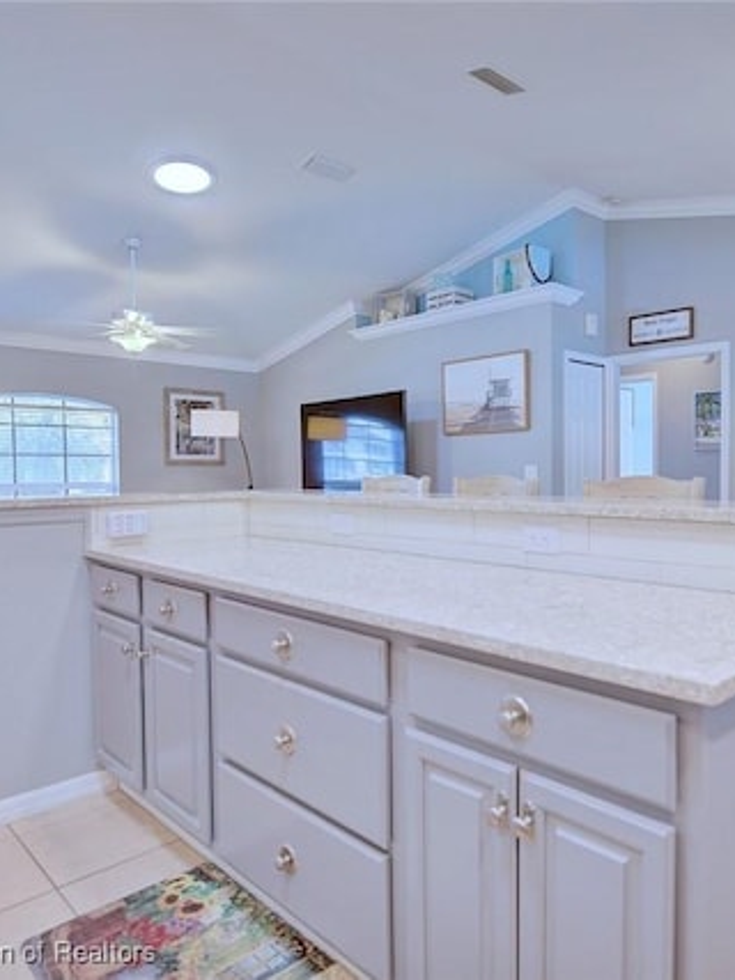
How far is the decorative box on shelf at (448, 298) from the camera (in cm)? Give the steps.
Edges: (422, 305), (474, 295)
True size ≈ 40.3 cm
Size in pixels = √((474 - 422)² + (305 - 295)²) = 53 px
Focal length ≈ 690 px
Depth = focal length · true size / size in pixels = 690 · 40.3 / 53 = 524.7 cm
